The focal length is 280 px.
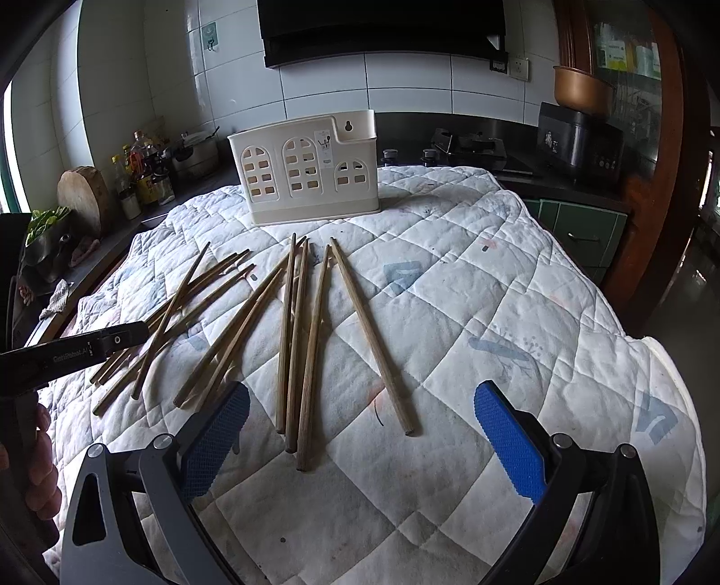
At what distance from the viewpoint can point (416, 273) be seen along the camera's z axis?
26.2cm

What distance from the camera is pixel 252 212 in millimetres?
369

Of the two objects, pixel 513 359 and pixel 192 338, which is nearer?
pixel 513 359

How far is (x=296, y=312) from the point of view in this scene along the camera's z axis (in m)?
0.228

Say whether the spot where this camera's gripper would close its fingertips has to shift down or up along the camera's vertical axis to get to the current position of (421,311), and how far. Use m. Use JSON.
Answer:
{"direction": "up", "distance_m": 0.033}

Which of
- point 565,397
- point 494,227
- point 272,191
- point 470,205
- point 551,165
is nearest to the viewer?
point 565,397

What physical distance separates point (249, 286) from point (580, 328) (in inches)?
12.75

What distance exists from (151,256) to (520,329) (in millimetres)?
527

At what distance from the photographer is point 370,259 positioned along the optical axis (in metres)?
0.287

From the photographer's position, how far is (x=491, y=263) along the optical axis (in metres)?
0.265

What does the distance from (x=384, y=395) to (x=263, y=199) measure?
31.4cm

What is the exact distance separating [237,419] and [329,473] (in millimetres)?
71

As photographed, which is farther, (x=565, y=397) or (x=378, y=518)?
(x=565, y=397)

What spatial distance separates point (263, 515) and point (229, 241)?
34.0 centimetres

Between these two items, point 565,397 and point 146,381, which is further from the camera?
point 146,381

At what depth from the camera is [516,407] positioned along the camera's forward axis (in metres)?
0.151

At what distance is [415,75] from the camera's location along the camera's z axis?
0.766m

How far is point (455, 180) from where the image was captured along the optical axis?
46.2cm

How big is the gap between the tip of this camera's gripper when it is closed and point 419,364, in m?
0.071

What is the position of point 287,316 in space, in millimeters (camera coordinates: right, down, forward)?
(-59, 8, 224)

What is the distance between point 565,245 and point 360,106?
88.0 cm

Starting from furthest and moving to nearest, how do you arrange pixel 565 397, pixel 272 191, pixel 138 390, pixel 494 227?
pixel 272 191, pixel 494 227, pixel 138 390, pixel 565 397

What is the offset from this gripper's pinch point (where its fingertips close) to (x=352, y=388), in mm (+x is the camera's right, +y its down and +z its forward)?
(-6, 18, 48)

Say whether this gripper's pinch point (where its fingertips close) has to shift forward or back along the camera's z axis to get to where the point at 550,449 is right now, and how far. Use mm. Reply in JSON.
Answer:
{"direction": "back", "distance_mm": 71}

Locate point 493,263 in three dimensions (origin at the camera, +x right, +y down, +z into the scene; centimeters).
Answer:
(14.1, -4.5, 26.4)

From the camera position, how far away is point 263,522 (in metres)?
0.112

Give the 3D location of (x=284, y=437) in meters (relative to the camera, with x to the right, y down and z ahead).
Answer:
(-0.046, 0.081, 0.154)
